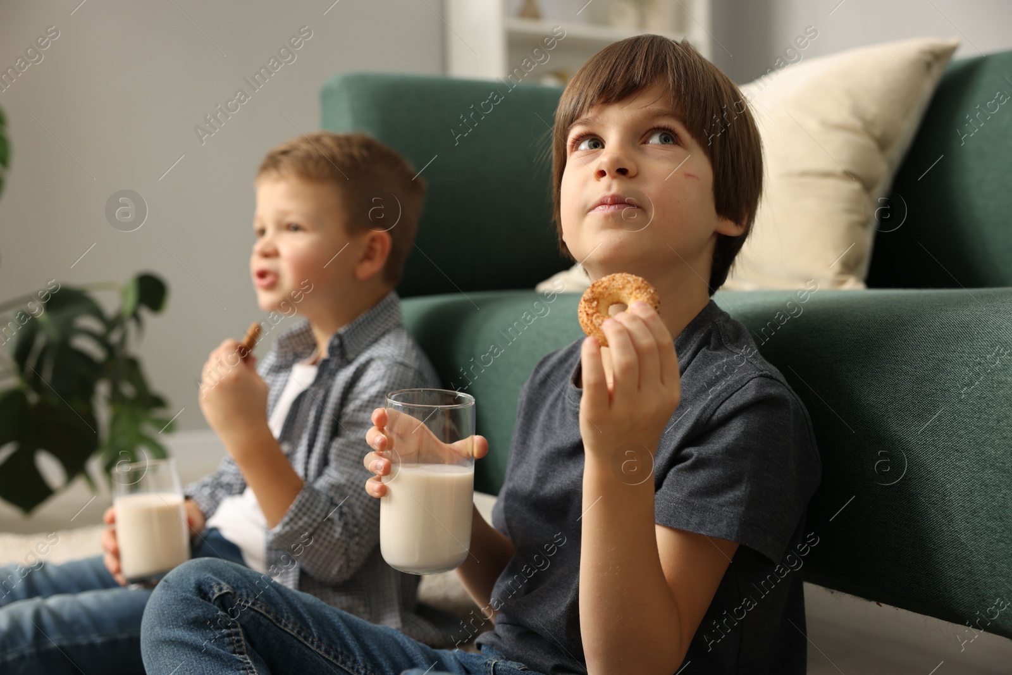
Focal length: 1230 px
Query: Determine the length of the glass of milk located at (428, 480).
Result: ~14.7 centimetres.
Query: I'd like the distance from the camera to the cream throw pillow.
Result: ~145.5 centimetres.
Query: Quick check: the glass of milk located at (428, 480) wider than 11 centimetres? Yes or no?
Result: No.
Query: Is the breadth of the round cookie located at (611, 297) smaller than 8 centimetres? Yes or no?
Result: Yes.
